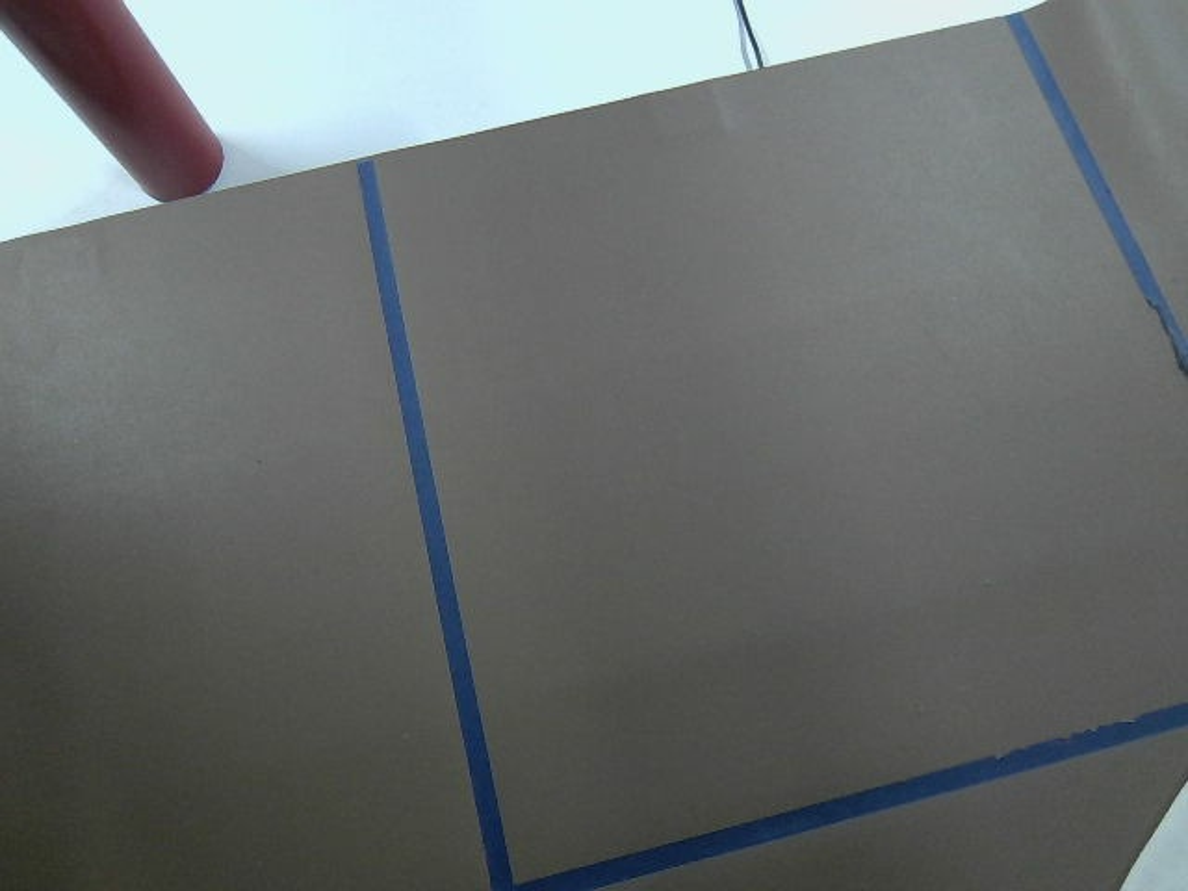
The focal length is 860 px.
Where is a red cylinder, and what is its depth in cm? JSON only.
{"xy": [112, 91], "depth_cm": 50.8}
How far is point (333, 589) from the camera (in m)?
0.428
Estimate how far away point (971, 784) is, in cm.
39.3
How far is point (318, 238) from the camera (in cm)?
48.9
